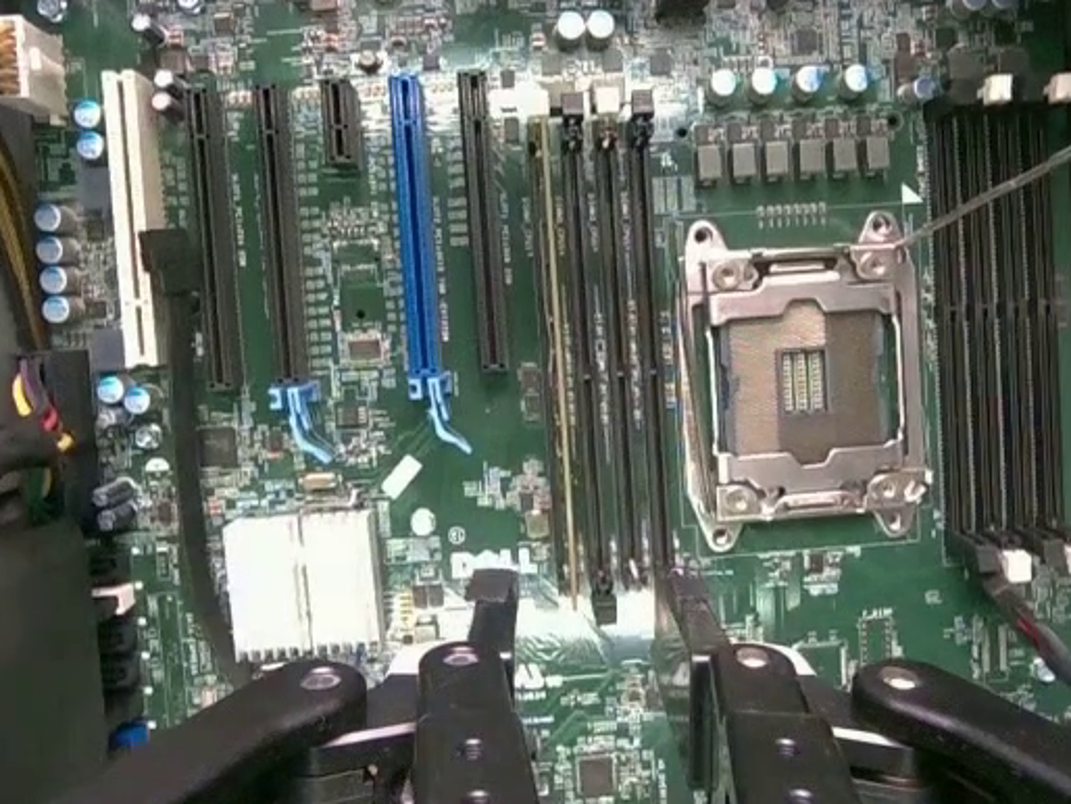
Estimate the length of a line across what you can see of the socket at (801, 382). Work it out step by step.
True span ≈ 8.4 cm
Edge pixels: (794, 247), (809, 518)
Span in pixels = √((809 - 794)² + (518 - 247)²) = 271 px
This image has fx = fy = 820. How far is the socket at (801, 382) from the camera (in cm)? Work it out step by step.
Depth = focal length × true span / span in pixels = 820 × 8.4 / 271 = 25.4 cm
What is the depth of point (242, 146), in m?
0.25
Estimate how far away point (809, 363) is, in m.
0.26
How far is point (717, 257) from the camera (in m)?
0.25
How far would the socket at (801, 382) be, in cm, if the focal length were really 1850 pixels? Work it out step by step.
Depth = focal length × true span / span in pixels = 1850 × 8.4 / 271 = 57.3 cm
